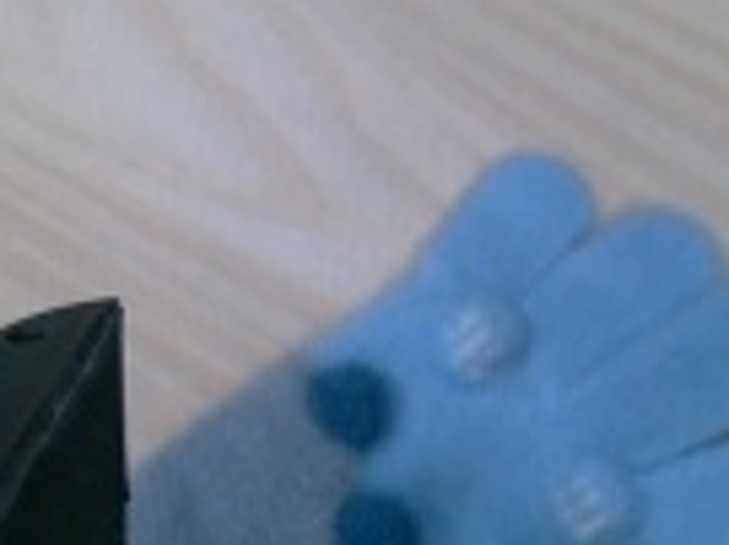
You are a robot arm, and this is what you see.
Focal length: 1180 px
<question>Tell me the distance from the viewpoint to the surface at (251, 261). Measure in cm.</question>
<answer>19.0</answer>
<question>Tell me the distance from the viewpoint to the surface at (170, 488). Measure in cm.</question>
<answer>16.6</answer>
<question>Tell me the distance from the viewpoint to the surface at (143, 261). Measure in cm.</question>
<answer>19.1</answer>
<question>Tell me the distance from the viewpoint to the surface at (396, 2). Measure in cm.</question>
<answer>20.7</answer>
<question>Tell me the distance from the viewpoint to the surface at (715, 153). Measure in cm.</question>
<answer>19.5</answer>
